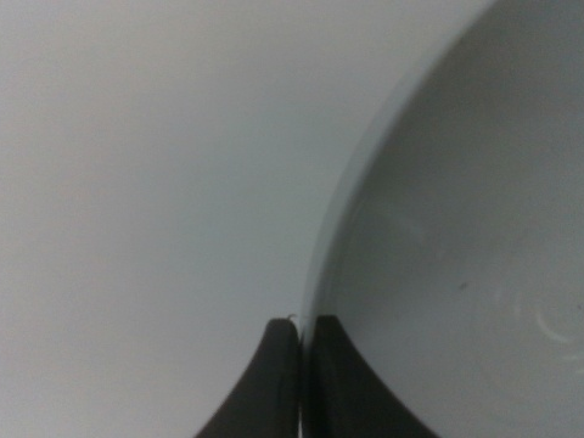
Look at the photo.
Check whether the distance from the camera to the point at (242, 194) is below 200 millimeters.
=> no
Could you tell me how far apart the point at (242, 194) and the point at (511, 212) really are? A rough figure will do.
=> That's roughly 18 centimeters.
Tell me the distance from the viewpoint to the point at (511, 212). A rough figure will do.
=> It's about 13 centimeters away.
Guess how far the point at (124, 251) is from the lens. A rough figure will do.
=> 28 centimeters or so.
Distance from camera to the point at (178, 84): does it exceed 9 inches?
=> yes
